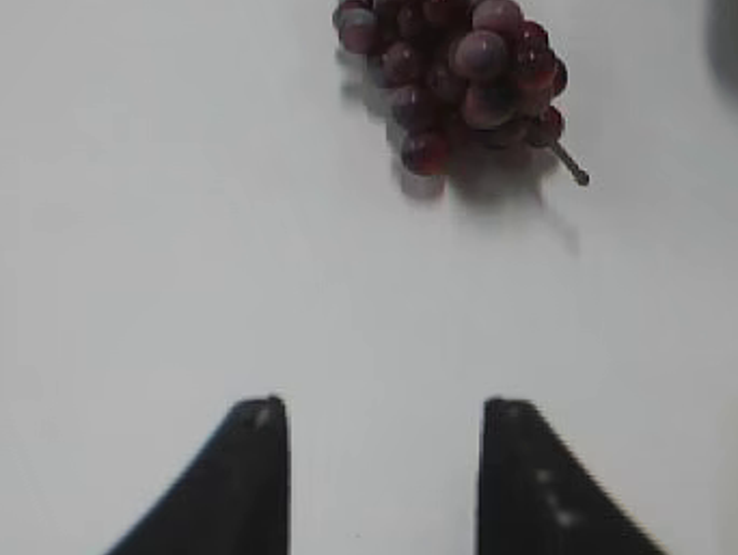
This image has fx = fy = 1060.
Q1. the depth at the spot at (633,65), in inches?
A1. 17.6 inches

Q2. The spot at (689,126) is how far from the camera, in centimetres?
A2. 42.8 centimetres

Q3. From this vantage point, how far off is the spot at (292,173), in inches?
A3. 16.2 inches

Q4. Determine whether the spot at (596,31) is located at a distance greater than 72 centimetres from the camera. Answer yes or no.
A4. no

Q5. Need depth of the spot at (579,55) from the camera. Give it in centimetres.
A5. 45.0 centimetres

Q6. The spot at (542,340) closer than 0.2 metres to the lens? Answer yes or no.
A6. no

